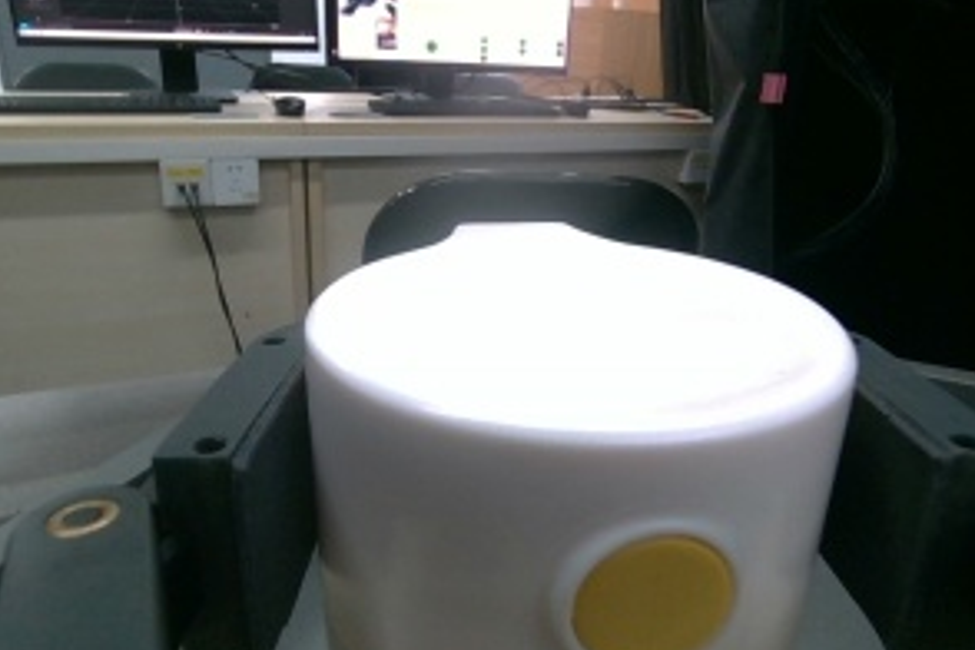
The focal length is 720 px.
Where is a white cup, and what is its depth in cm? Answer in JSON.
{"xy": [578, 389], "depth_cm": 6.7}
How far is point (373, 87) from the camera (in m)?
1.872
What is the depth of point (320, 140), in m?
1.416
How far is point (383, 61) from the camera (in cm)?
172.2
